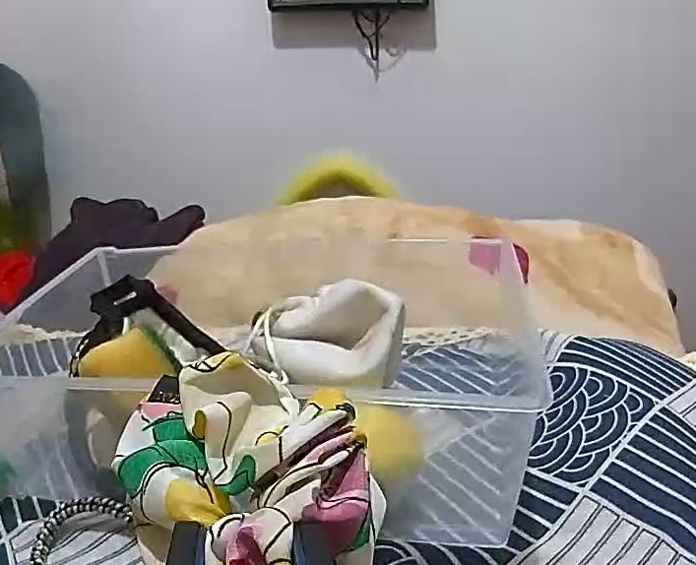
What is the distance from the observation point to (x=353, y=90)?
1536 mm

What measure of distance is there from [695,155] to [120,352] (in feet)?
5.340

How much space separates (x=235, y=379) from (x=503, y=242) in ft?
0.748

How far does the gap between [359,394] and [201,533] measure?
10.4 centimetres

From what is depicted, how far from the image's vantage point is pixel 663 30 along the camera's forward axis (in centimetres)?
132.6

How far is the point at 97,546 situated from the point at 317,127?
1.456 meters

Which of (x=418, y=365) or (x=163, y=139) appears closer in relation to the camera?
(x=418, y=365)

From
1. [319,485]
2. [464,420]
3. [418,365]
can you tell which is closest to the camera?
[319,485]

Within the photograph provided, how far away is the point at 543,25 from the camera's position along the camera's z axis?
138.8cm

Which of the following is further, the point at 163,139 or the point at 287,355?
the point at 163,139

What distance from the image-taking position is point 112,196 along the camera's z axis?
173.6 cm

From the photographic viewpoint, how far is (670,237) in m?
1.517

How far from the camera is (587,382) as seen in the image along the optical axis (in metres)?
0.293

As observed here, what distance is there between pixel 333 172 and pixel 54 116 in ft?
2.839

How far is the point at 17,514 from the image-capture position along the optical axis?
24.4cm

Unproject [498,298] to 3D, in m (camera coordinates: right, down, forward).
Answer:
(0.085, 0.007, 0.336)

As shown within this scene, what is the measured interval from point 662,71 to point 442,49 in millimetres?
578

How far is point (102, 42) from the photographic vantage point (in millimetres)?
1568

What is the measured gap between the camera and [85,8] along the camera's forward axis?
1532 millimetres

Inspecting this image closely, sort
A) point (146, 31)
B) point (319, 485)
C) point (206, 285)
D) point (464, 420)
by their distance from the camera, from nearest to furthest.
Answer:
point (319, 485) < point (464, 420) < point (206, 285) < point (146, 31)

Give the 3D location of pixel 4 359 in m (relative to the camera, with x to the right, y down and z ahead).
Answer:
(-0.169, 0.034, 0.265)

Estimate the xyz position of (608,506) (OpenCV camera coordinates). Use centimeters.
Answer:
(10.9, 8.4, 21.9)

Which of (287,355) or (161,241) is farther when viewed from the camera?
(161,241)
